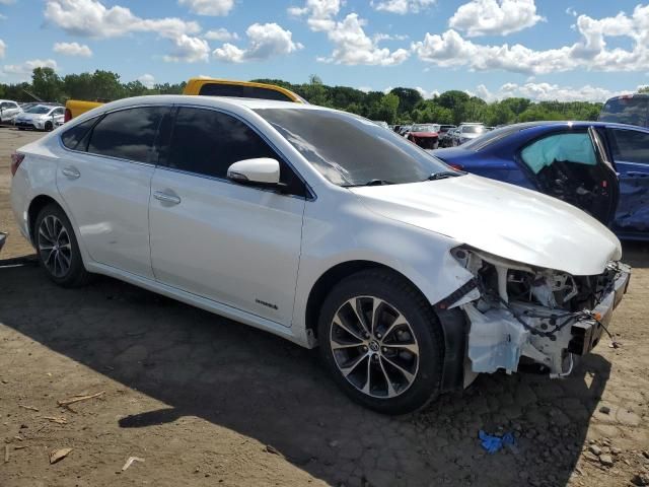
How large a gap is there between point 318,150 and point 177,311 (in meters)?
1.85

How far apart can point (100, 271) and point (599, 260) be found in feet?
11.6

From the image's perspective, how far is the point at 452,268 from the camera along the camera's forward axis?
2.85 meters

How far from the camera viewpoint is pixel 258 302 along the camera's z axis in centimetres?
359

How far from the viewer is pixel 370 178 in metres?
3.60

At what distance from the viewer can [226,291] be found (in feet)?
12.2

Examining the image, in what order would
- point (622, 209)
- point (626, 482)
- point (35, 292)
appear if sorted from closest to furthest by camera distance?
point (626, 482) < point (35, 292) < point (622, 209)

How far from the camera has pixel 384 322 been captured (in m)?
3.12

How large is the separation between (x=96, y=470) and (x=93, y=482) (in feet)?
0.27

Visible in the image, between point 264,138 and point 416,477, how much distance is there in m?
2.12

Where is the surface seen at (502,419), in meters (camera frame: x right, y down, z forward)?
(0.96, 0.95, 3.19)

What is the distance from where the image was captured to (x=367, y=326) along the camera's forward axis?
315cm

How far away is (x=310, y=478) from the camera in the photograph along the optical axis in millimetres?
2658

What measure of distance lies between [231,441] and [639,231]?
5.59 metres

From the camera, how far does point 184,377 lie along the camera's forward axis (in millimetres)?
3531

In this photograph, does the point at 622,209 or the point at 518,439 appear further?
the point at 622,209

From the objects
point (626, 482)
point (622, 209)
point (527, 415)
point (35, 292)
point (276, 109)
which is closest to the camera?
point (626, 482)

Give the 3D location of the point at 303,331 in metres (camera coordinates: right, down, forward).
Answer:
(-0.12, 0.51, 3.43)

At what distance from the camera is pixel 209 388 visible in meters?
3.42

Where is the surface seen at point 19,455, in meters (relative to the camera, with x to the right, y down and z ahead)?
(-1.42, 0.98, 2.74)

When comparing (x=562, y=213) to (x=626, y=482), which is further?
(x=562, y=213)

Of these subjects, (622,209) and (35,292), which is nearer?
(35,292)

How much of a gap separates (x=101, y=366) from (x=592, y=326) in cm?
281
